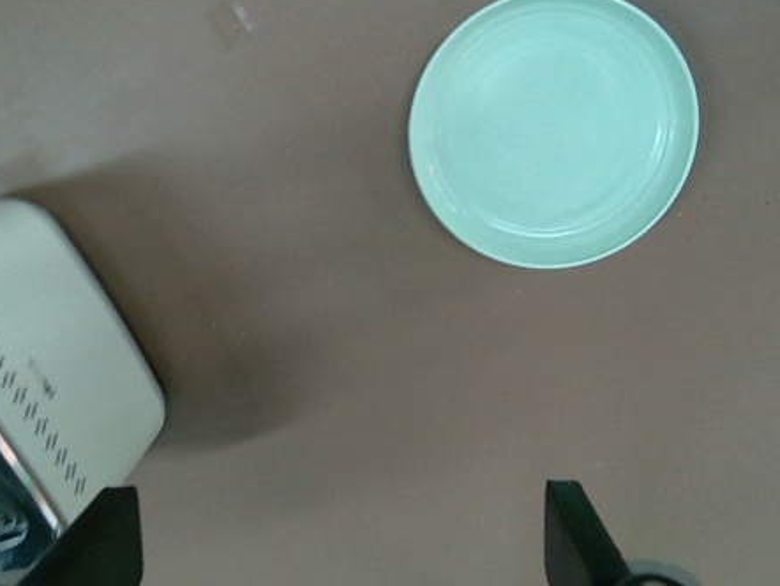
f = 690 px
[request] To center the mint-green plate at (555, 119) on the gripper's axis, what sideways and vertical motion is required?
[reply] 12.8 cm right, 12.0 cm up
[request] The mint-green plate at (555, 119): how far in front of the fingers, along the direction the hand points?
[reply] 34.2 cm
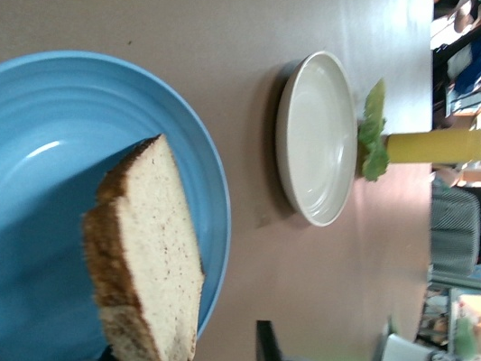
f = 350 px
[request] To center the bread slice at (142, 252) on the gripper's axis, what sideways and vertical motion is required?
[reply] 1.5 cm left, 5.2 cm up
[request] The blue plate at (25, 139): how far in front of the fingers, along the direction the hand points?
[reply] 1.8 cm
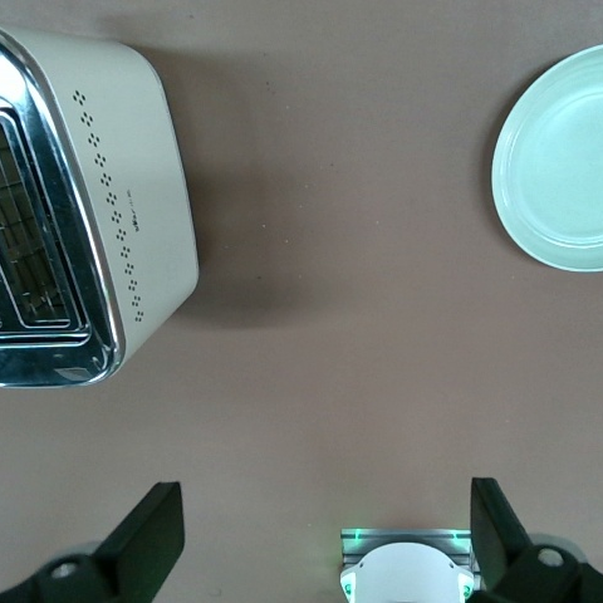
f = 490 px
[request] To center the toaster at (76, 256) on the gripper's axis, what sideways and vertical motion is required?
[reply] 18.3 cm left, 8.1 cm up
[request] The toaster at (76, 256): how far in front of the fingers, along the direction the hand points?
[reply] 17.1 cm
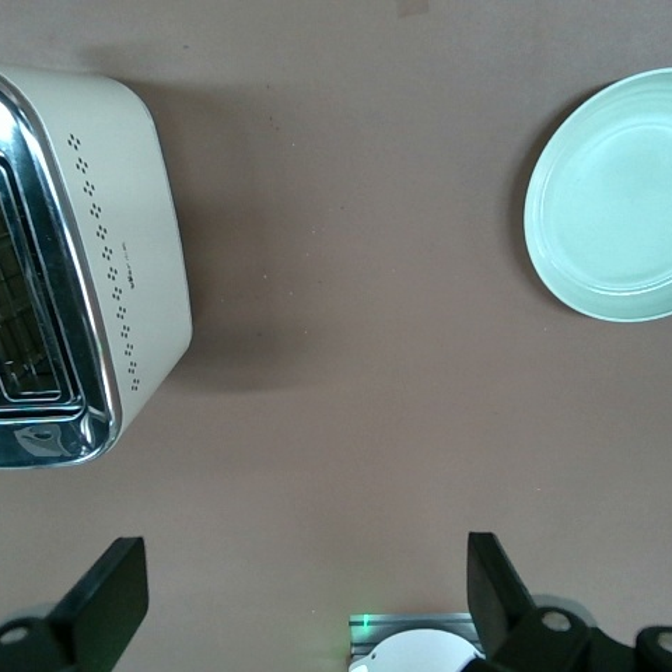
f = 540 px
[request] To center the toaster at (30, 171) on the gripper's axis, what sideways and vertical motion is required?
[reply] 15.8 cm left, 14.2 cm up
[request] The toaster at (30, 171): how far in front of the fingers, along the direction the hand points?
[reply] 13.5 cm
